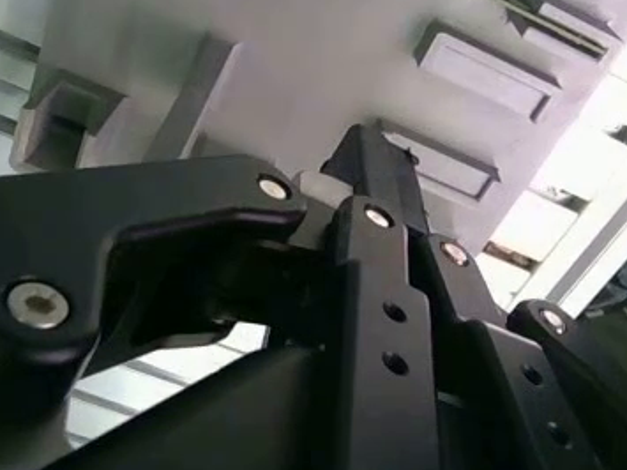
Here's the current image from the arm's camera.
Q: How far away from the viewer does the spot at (362, 352) sit? Answer in a sentence.
A: The spot at (362, 352) appears at a camera distance of 8.5 cm.
Q: How far back from the lens is the spot at (122, 62)? Answer in a sentence.
A: The depth of the spot at (122, 62) is 29.3 cm.
Q: Looking at this photo, what's the depth of the spot at (260, 214)? Answer in a sentence.
A: In camera coordinates, the spot at (260, 214) has a depth of 11.2 cm.
Q: I'd like the distance from the camera to the spot at (488, 428). Answer in a sentence.
A: The z-distance from the camera to the spot at (488, 428) is 9.1 cm.
